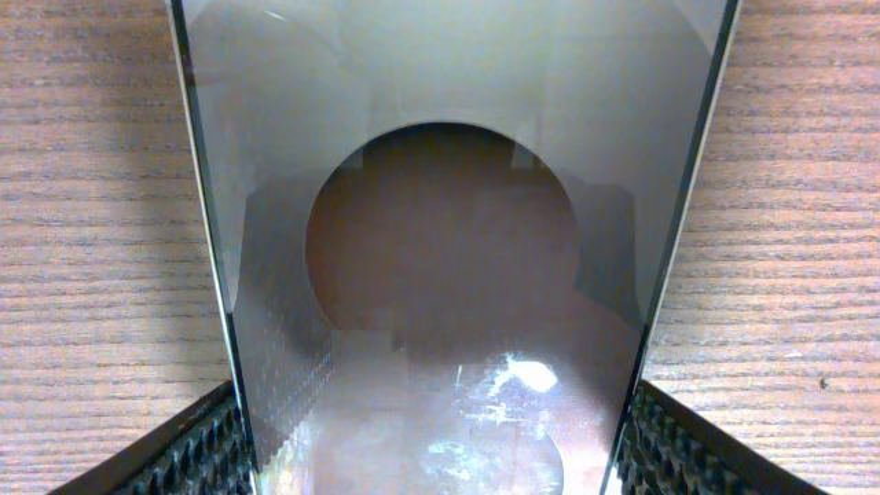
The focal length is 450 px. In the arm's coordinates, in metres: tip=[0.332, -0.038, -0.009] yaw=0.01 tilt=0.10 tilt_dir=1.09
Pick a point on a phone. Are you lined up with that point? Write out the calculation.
Phone: pixel (447, 145)
Going straight down, the gripper lands at: (439, 406)
Error right in the image: about 0.001 m
Error up in the image: about 0.055 m
Image right, in the arm's axes = (cos(yaw), sin(yaw)) = (cos(0.01), sin(0.01)) = (1.000, 0.010)
Image up, in the arm's axes = (-sin(yaw), cos(yaw)) = (-0.010, 1.000)
Move = error right * image right + error up * image up = 0.001 * (1.000, 0.010) + 0.055 * (-0.010, 1.000) = (0.000, 0.055) m
New position = tip + move = (0.332, -0.038) + (0.000, 0.055) = (0.332, 0.017) m
Length of the move = sqrt(0.000^2 + 0.055^2) = 0.055 m
Lined up (within 0.02 m)? 0.055 >= 0.02, so no
